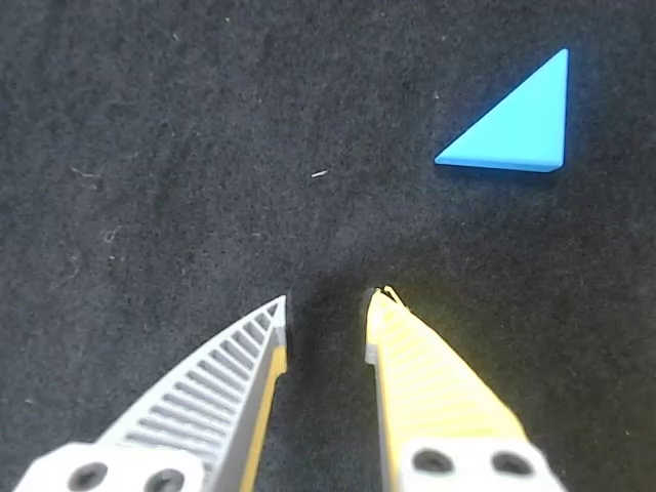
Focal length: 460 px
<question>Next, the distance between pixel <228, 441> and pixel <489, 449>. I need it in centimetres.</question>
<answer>About 4.2 cm.</answer>
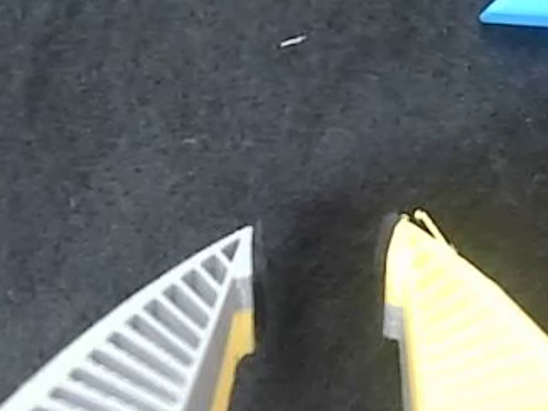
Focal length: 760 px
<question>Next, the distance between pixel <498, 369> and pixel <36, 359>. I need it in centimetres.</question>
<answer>About 8.2 cm.</answer>
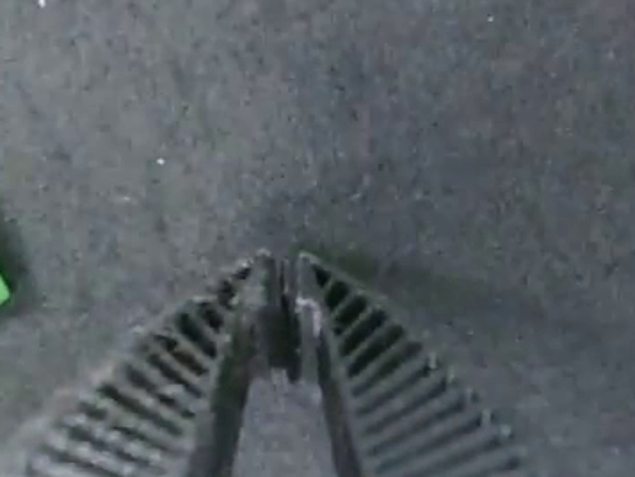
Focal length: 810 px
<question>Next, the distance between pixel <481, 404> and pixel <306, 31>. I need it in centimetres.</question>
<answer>About 6.2 cm.</answer>
